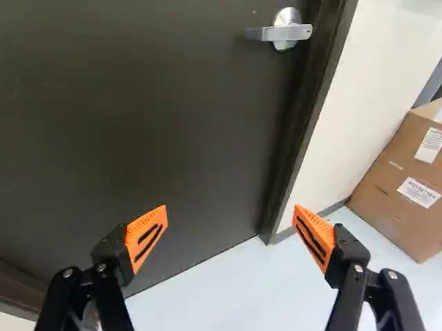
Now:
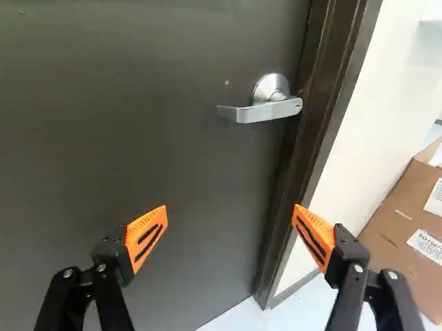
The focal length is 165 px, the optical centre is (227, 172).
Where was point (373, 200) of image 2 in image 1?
[369, 150]
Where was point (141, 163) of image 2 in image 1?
[187, 77]
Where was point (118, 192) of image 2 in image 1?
[169, 101]
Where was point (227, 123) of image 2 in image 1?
[250, 47]
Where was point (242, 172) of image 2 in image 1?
[258, 100]
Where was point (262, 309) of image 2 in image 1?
[265, 244]
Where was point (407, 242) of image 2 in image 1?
[398, 190]
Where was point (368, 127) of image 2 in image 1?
[365, 64]
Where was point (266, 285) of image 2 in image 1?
[271, 220]
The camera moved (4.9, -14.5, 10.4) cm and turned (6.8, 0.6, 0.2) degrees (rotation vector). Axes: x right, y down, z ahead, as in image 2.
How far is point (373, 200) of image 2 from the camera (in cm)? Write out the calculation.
In image 1: (369, 150)
Lens distortion: small
Corrected for the turn = (369, 150) rotated by (-6.8, -0.6, -0.2) degrees = (365, 169)
Shift in y = 169 - 200 = -31 px
Pixels from centre = 169 - 172 = -3 px
Depth = (focal length * move down - pixels from centre * move ahead) / shift = (165 * (-14.5) - (-3) * 10.4) / (-31) = (-2392.5 - (-31.2)) / (-31) = -2361.3 / (-31) = 76.2 cm
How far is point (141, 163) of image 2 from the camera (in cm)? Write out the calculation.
In image 1: (187, 77)
Lens distortion: small
Corrected for the turn = (187, 77) rotated by (-6.8, -0.6, -0.2) degrees = (187, 101)
Shift in y = 101 - 163 = -62 px
Pixels from centre = 101 - 172 = -71 px
Depth = (focal length * move down - pixels from centre * move ahead) / shift = (165 * (-14.5) - (-71) * 10.4) / (-62) = (-2392.5 - (-738.4)) / (-62) = -1654.1 / (-62) = 26.7 cm
